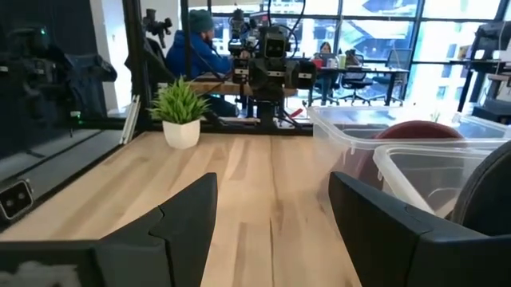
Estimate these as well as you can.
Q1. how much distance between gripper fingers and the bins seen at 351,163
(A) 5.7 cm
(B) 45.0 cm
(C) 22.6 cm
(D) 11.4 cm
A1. (C)

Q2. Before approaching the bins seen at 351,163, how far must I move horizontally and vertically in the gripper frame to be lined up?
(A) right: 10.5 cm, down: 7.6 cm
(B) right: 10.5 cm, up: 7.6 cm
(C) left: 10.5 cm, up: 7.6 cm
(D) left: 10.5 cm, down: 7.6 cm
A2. (A)

